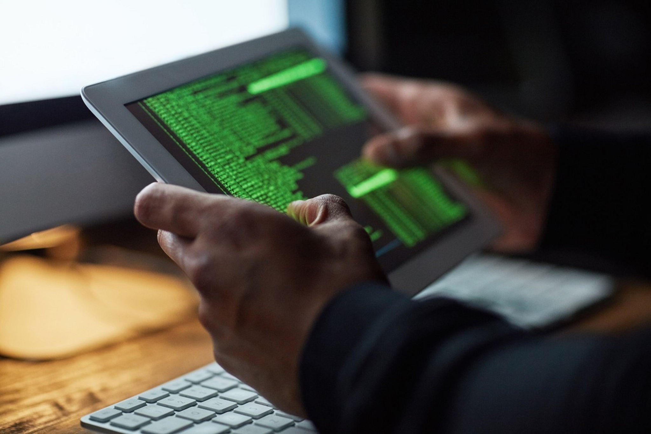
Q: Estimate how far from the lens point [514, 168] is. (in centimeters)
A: Point [514, 168] sits about 73.7 centimeters away.
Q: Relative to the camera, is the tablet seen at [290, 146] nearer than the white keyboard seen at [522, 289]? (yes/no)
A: Yes
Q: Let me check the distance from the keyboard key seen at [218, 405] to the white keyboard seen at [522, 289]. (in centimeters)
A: Estimated: 29.4 centimeters.
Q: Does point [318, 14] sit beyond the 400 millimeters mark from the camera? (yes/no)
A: Yes
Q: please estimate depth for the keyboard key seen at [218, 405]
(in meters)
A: Roughly 0.452 meters from the viewpoint.
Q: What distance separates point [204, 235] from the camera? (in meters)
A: That's 0.421 meters.
